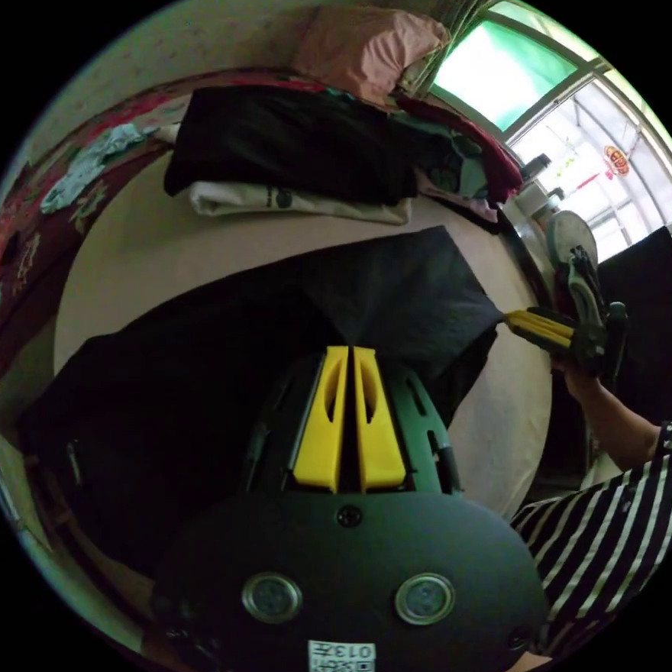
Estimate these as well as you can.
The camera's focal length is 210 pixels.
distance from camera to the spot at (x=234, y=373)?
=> Roughly 27.2 cm.
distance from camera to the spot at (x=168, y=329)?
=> Roughly 25.6 cm.
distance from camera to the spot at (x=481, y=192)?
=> Roughly 49.1 cm.
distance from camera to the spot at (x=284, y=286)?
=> Roughly 32.9 cm.
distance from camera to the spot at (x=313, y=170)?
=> Roughly 33.5 cm.
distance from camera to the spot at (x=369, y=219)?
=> Roughly 43.7 cm.
